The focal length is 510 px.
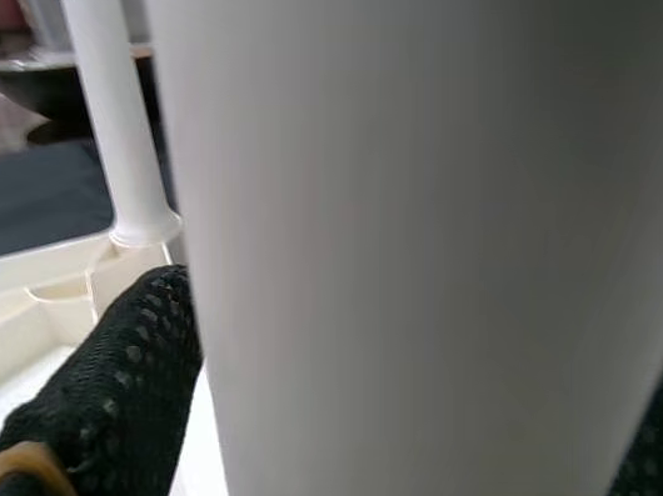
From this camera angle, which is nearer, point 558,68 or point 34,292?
point 558,68

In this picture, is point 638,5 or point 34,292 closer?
point 638,5

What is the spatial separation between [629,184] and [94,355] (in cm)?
6.4

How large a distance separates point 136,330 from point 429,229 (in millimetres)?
44

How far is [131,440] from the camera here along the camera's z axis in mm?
61

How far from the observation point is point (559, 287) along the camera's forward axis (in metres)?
0.053

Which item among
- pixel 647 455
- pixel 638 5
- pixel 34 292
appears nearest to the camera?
pixel 638 5

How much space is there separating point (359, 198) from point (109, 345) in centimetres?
4.0

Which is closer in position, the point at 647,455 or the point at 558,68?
the point at 558,68

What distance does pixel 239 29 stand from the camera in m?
0.047

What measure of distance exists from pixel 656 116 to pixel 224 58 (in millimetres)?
40

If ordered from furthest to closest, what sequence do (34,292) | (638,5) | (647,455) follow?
(34,292)
(647,455)
(638,5)

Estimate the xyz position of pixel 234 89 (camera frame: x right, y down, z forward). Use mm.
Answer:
(-10, -16, 49)

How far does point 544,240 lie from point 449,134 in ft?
0.049

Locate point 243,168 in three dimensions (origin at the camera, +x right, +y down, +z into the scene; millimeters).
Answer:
(-9, -8, 52)

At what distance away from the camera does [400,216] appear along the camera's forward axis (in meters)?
0.049

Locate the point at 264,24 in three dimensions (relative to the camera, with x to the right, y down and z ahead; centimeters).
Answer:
(-0.6, -2.0, 4.6)

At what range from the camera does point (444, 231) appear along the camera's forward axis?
1.95 inches

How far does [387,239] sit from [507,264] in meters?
0.012

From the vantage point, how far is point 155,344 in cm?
7.0

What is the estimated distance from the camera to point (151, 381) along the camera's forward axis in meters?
0.066

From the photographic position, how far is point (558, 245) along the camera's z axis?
0.167 feet

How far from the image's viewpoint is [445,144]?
0.152 feet
